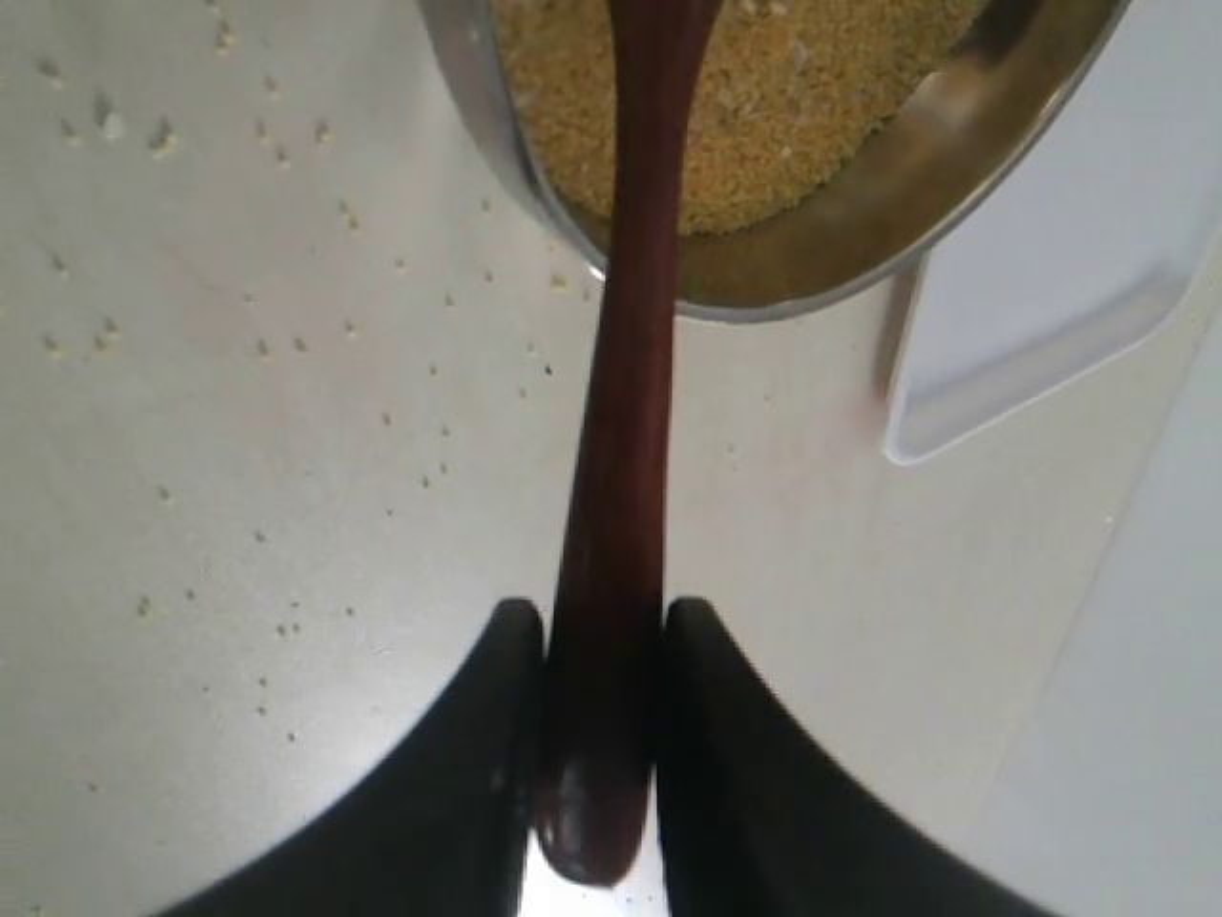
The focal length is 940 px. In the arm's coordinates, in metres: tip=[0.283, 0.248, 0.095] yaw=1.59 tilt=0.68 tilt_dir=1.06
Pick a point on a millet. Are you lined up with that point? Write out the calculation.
Millet: pixel (802, 117)
Where the gripper would land, going straight down: (302, 301)
Gap right in the picture ~ 0.085 m
Gap up in the picture ~ 0.035 m
Picture right, in the arm's axes = (cos(yaw), sin(yaw)) = (cos(1.59), sin(1.59)) = (-0.019, 1.000)
Picture up, in the arm's axes = (-sin(yaw), cos(yaw)) = (-1.000, -0.019)
Move = gap right * picture right + gap up * picture up = 0.085 * (-0.019, 1.000) + 0.035 * (-1.000, -0.019) = (-0.037, 0.084) m
New position = tip + move = (0.283, 0.248) + (-0.037, 0.084) = (0.246, 0.332) m
Distance to move = sqrt((-0.037)**2 + 0.084**2) = 0.092 m
Lined up (within 0.02 m)? 0.092 >= 0.02, so no
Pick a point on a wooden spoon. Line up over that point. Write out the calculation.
Wooden spoon: pixel (632, 287)
Where the gripper would land, going straight down: (302, 301)
Gap right in the picture ~ 0.016 m
Gap up in the picture ~ 0.043 m
Picture right, in the arm's axes = (cos(yaw), sin(yaw)) = (cos(1.59), sin(1.59)) = (-0.019, 1.000)
Picture up, in the arm's axes = (-sin(yaw), cos(yaw)) = (-1.000, -0.019)
Move = gap right * picture right + gap up * picture up = 0.016 * (-0.019, 1.000) + 0.043 * (-1.000, -0.019) = (-0.043, 0.015) m
New position = tip + move = (0.283, 0.248) + (-0.043, 0.015) = (0.240, 0.263) m
Distance to move = sqrt((-0.043)**2 + 0.015**2) = 0.046 m
Lined up to begin with (within 0.02 m)? 0.046 >= 0.02, so no
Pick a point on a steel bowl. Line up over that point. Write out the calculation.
Steel bowl: pixel (898, 213)
Where the gripper would land, going straight down: (302, 301)
Gap right in the picture ~ 0.098 m
Gap up in the picture ~ 0.019 m
Picture right, in the arm's axes = (cos(yaw), sin(yaw)) = (cos(1.59), sin(1.59)) = (-0.019, 1.000)
Picture up, in the arm's axes = (-sin(yaw), cos(yaw)) = (-1.000, -0.019)
Move = gap right * picture right + gap up * picture up = 0.098 * (-0.019, 1.000) + 0.019 * (-1.000, -0.019) = (-0.021, 0.098) m
New position = tip + move = (0.283, 0.248) + (-0.021, 0.098) = (0.262, 0.346) m
Distance to move = sqrt((-0.021)**2 + 0.098**2) = 0.100 m
Lined up to begin with (within 0.02 m)? 0.100 >= 0.02, so no
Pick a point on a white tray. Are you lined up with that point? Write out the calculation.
White tray: pixel (1033, 363)
Where the gripper would land, going straight down: (302, 301)
Gap right in the picture ~ 0.285 m
Gap up in the picture ~ -0.120 m
Picture right, in the arm's axes = (cos(yaw), sin(yaw)) = (cos(1.59), sin(1.59)) = (-0.019, 1.000)
Picture up, in the arm's axes = (-sin(yaw), cos(yaw)) = (-1.000, -0.019)
Move = gap right * picture right + gap up * picture up = 0.285 * (-0.019, 1.000) + (-0.120) * (-1.000, -0.019) = (0.115, 0.287) m
New position = tip + move = (0.283, 0.248) + (0.115, 0.287) = (0.398, 0.535) m
Distance to move = sqrt(0.115**2 + 0.287**2) = 0.309 m
Lined up (within 0.02 m)? 0.309 >= 0.02, so no
